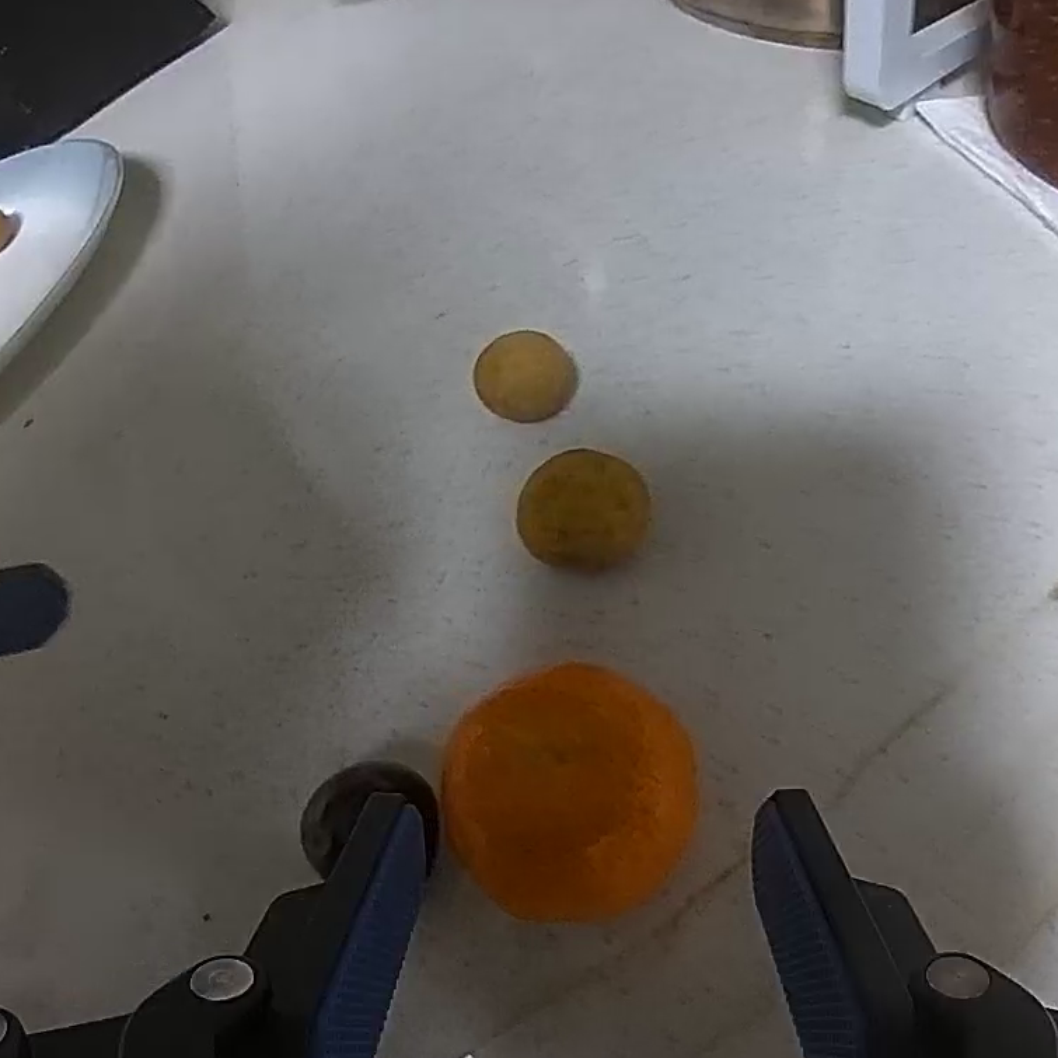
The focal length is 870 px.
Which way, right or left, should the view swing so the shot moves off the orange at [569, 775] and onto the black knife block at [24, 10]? Left.
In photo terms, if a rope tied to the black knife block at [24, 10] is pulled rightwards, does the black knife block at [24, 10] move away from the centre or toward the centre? Toward the centre.
